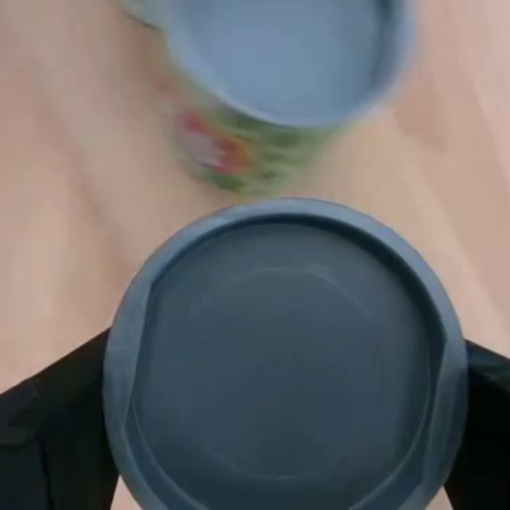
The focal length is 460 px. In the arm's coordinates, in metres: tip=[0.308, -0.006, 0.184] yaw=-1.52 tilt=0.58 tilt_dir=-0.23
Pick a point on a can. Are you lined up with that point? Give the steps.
Can: at (286, 371)
Going straight down, the gripper lands at: (275, 336)
Offset right in the image ≈ -0.004 m
Offset up in the image ≈ -0.008 m
Image right, in the arm's axes = (cos(yaw), sin(yaw)) = (cos(-1.52), sin(-1.52)) = (0.051, -0.999)
Image up, in the arm's axes = (-sin(yaw), cos(yaw)) = (0.999, 0.051)
Move = offset right × image right + offset up × image up = -0.004 × (0.051, -0.999) + (-0.008) × (0.999, 0.051) = (-0.008, 0.004) m
New position = tip + move = (0.308, -0.006) + (-0.008, 0.004) = (0.300, -0.002) m
Distance to move = √((-0.008)² + 0.004²) = 0.009 m
Lined up (within 0.02 m)? 0.009 < 0.02, so yes
